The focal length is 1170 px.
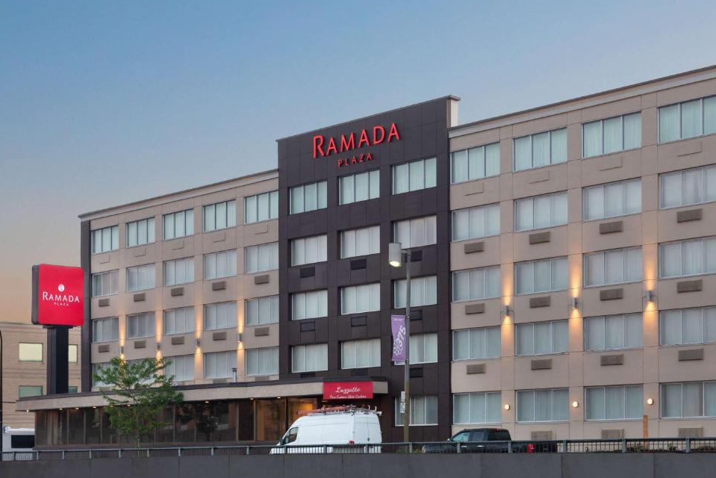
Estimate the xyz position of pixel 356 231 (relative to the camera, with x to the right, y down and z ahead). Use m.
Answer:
(-0.09, -0.41, 68.31)

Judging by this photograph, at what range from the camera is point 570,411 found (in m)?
57.2

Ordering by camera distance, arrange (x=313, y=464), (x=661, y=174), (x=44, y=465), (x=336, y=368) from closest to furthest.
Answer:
(x=313, y=464)
(x=44, y=465)
(x=661, y=174)
(x=336, y=368)

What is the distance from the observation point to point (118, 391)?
73.5 metres

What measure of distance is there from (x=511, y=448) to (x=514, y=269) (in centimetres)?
3151

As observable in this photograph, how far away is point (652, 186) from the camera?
180 feet

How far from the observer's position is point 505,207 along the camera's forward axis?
6092 cm

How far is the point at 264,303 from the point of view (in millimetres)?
73676

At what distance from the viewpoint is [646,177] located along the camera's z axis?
5524cm

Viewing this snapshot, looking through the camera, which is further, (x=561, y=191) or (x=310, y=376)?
(x=310, y=376)

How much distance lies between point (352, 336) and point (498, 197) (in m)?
12.7

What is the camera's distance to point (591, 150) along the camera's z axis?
57.6 m

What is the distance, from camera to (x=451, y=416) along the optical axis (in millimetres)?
62396

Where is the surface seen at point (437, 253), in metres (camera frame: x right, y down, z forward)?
(4.34, 0.79, 63.82)

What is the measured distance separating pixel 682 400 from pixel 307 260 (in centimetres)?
2578

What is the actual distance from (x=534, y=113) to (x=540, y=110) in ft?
1.41

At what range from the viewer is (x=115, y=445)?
76.7 meters

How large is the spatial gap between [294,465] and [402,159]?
3293 centimetres

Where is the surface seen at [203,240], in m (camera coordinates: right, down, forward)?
(-10.22, 0.07, 77.62)

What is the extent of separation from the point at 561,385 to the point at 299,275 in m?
19.7

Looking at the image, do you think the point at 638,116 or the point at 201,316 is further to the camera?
the point at 201,316

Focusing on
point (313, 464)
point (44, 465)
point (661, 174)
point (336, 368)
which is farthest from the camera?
point (336, 368)

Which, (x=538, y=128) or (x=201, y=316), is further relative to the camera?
(x=201, y=316)
